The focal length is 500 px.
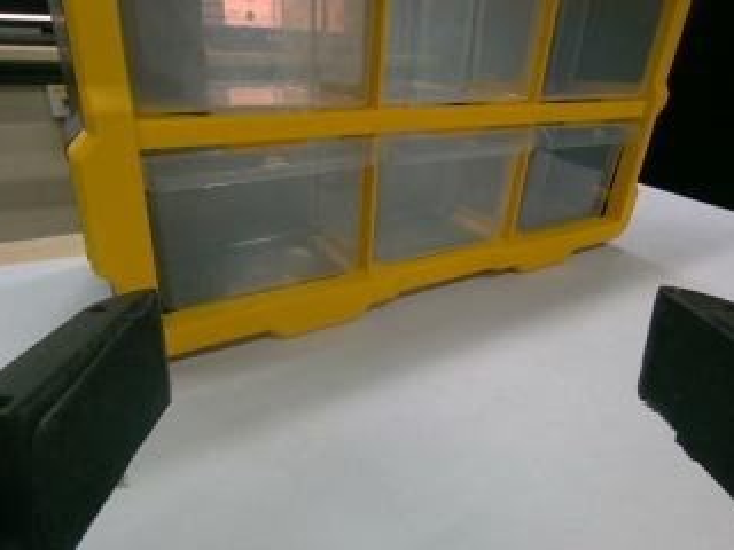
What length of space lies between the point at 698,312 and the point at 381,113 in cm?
21.4

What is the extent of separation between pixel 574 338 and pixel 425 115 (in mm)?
157

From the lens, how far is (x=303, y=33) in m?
0.230

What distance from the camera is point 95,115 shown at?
0.184 metres

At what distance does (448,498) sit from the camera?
0.629 feet

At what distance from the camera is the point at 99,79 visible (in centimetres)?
18.3

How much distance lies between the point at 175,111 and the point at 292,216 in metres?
0.078

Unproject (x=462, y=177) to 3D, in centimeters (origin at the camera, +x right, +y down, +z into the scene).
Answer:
(6.0, -6.2, 32.1)

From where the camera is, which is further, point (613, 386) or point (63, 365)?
point (613, 386)

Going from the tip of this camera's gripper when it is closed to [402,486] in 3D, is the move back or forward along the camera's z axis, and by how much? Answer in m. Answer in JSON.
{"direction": "forward", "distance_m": 0.081}

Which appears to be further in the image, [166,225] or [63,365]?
[166,225]

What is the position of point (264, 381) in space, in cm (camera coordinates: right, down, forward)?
(-5.0, 5.2, 24.2)

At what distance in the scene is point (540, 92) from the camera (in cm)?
31.8

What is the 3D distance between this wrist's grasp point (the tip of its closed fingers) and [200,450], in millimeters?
133

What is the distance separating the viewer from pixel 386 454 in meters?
0.208

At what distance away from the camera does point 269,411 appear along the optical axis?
22.5cm

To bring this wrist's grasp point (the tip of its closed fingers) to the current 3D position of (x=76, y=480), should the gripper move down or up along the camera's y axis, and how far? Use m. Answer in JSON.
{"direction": "down", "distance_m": 0.020}

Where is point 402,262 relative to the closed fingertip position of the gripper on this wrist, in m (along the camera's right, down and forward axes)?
(0.016, -0.015, 0.203)

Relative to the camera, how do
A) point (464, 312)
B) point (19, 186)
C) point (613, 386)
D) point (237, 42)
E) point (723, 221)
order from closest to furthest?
point (237, 42) → point (613, 386) → point (464, 312) → point (723, 221) → point (19, 186)

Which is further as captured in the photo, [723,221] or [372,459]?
[723,221]

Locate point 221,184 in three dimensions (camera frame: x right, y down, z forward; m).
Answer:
(-0.066, -0.041, 0.222)

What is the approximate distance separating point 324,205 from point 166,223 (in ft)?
0.272

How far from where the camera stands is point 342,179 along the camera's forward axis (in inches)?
10.61

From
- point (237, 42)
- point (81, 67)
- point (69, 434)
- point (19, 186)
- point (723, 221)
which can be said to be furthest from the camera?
point (19, 186)

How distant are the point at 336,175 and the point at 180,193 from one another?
0.267 feet

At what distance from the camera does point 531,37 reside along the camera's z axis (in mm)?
301
